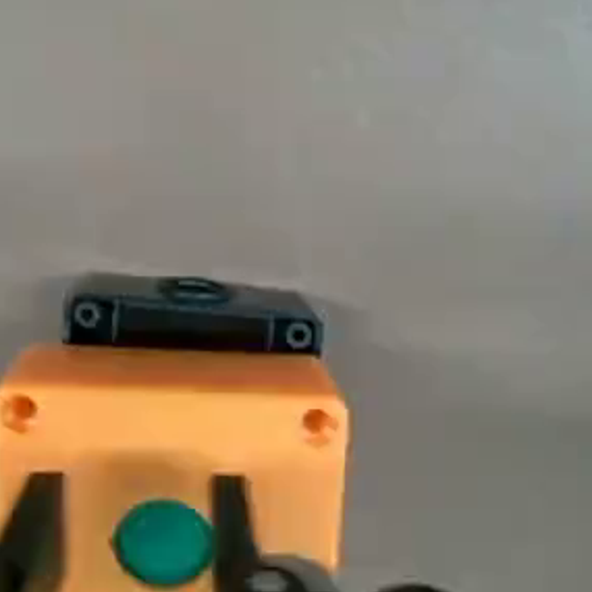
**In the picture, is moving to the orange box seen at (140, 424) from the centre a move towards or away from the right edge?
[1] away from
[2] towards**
[1]

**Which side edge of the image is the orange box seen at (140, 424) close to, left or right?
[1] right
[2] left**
[2]

